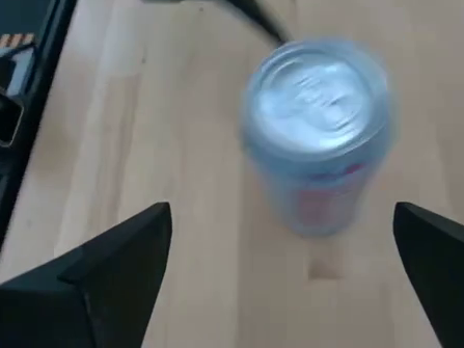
Q: Estimate the left/right move needed to align the gripper with the can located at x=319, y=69. Answer in cm.
A: Just about 1.8 centimetres to the right.
Q: In the picture from the camera on the wrist, what's the up/down difference between the can and the gripper's direction line in cm?
A: Target offset 4.2 centimetres up.
Q: At what distance from the camera does the can appear in cm?
A: The camera is 14.8 centimetres from the can.
